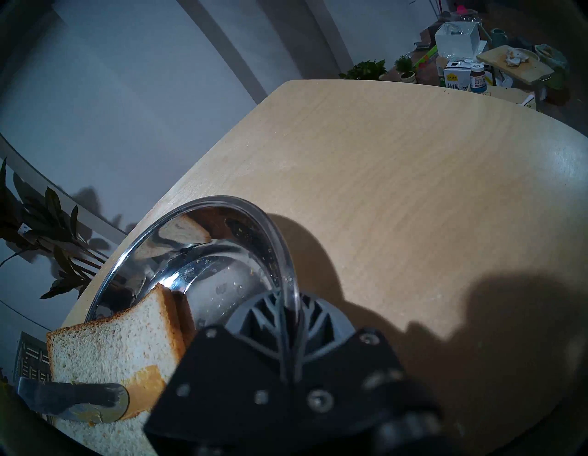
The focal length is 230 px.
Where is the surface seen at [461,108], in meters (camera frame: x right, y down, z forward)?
(0.124, -0.087, 0.140)

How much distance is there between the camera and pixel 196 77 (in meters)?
1.139

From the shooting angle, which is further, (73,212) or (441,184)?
(73,212)

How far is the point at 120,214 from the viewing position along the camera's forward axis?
1442 mm

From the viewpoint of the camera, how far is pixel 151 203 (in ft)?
4.984

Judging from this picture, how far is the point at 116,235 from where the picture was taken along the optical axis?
139.8cm

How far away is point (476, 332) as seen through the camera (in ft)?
0.255

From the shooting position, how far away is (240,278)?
5.77 inches

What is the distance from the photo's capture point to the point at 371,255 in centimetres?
12.1

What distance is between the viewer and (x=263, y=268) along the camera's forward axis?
0.140 m

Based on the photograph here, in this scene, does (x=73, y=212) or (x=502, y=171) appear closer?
(x=502, y=171)

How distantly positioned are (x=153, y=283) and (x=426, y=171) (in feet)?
0.729

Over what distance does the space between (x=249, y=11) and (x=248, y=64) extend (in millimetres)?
345

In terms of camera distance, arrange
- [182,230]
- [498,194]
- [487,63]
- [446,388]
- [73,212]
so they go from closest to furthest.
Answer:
[446,388] → [498,194] → [182,230] → [487,63] → [73,212]

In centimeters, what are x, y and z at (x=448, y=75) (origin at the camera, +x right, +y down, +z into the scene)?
(85.3, -82.8, 101.8)

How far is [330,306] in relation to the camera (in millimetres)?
86

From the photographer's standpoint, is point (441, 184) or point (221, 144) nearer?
point (441, 184)

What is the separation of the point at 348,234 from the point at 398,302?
49 mm

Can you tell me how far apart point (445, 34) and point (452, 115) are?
4.894 ft

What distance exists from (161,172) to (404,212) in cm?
167.4

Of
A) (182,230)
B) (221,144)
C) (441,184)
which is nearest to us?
(441,184)

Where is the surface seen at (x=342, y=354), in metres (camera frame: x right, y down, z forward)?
(0.015, 0.038, 0.064)

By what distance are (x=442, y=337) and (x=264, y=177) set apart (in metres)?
0.189
